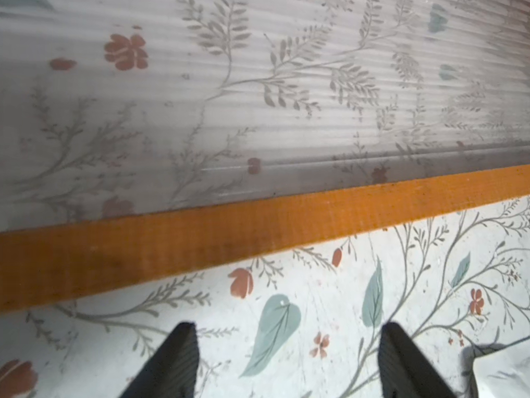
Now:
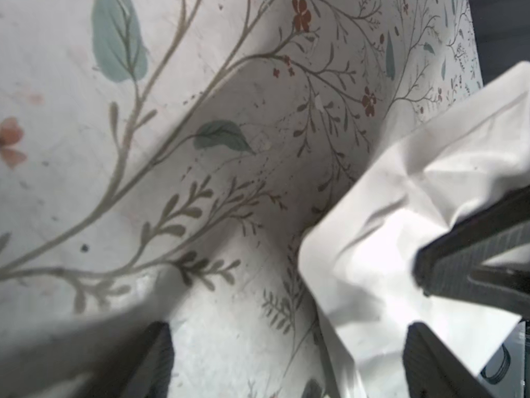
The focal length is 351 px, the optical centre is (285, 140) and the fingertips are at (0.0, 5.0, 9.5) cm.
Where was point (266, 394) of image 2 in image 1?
out of view
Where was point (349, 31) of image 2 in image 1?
[517, 319]
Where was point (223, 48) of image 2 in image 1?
[420, 317]
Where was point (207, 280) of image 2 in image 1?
out of view
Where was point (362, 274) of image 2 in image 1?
out of view
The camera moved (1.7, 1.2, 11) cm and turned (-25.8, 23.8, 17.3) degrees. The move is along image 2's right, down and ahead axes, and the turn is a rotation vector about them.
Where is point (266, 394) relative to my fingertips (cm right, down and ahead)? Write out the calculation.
Same point in image 1: out of view, so can't triangulate
Depth by eye ≈ 13.0 cm
Right of the camera ≈ -0.7 cm
Down from the camera ≈ 8.8 cm
From the fingertips = (right, down, depth) - fingertips = (-0.7, 8.8, 13.0) - (0.0, 5.0, 9.5) = (-0.7, 3.8, 3.5) cm
Would the fingertips close on that exact spot? no
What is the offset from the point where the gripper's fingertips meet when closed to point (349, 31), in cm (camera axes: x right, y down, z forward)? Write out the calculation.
Same point in image 1: (517, 319)
Lens distortion: small, but non-square pixels can throw off triangulation
Depth by eye ≈ 20.0 cm
Right of the camera ≈ 3.7 cm
Down from the camera ≈ -5.8 cm
From the fingertips = (right, down, depth) - fingertips = (3.7, -5.8, 20.0) - (0.0, 5.0, 9.5) = (3.7, -10.8, 10.5) cm
Would the fingertips close on that exact spot? no
